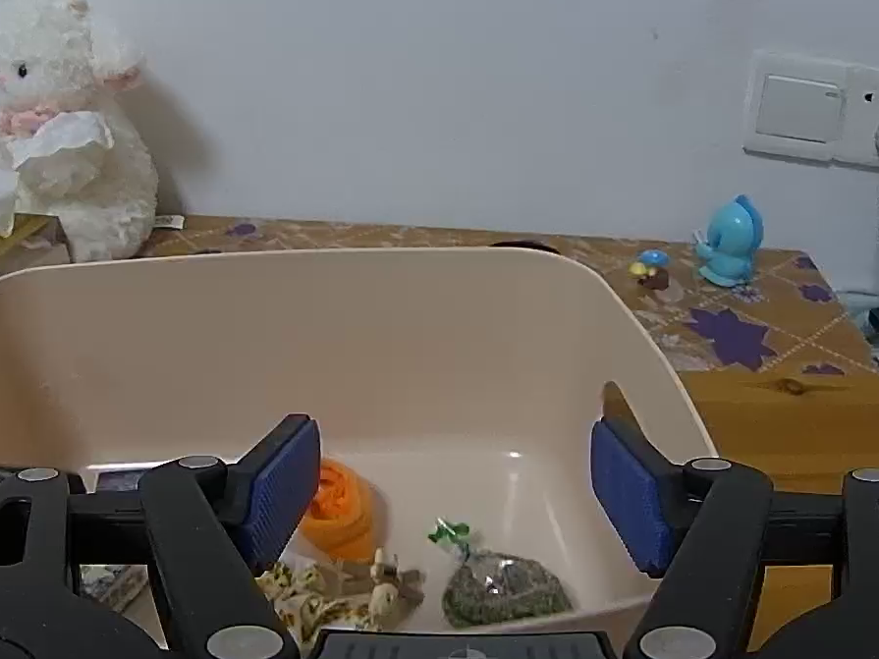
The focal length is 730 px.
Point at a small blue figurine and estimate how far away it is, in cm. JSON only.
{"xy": [735, 234], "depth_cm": 53.3}
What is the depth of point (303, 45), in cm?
57.2
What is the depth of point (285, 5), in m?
0.557
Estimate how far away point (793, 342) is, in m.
0.485
